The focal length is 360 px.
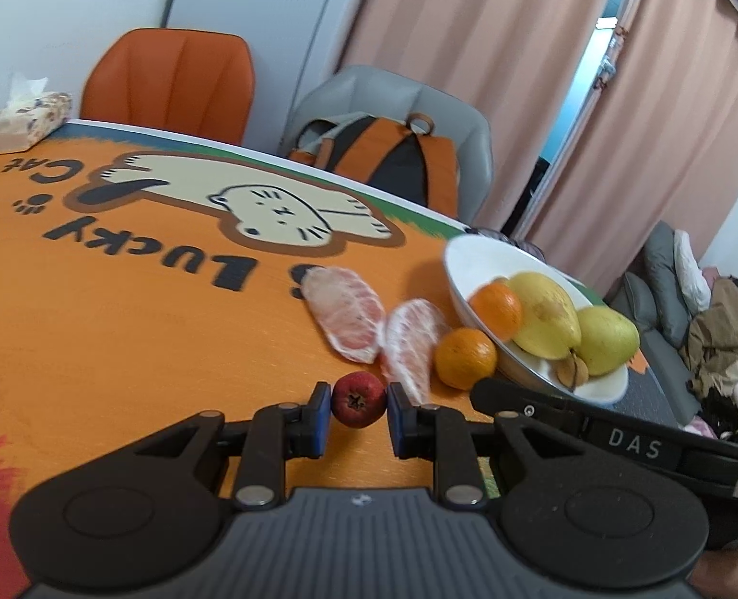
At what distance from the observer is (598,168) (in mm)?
1347

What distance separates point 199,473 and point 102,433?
101 mm

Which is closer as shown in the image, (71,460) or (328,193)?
(71,460)

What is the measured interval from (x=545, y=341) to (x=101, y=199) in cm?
39.1

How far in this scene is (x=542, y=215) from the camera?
5.008 feet

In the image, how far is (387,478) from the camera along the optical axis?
162 mm

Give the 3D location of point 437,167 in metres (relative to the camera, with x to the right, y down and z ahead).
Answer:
(0.138, -0.266, 0.679)

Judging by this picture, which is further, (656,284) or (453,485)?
(656,284)

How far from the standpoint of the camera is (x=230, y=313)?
0.208 m

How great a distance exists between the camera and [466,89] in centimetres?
125.2

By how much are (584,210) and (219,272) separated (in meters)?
1.759

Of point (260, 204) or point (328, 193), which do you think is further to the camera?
point (328, 193)

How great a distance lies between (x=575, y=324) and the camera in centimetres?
23.9

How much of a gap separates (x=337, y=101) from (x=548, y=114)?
3.540 feet

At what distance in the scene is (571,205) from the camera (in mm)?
1479

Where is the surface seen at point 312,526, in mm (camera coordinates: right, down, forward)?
(-9, 38, 51)

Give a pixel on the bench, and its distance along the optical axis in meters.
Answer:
[124, 331], 0.166 meters

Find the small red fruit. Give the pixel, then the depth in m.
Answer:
(359, 399), 0.139 m

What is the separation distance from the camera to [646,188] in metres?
1.375
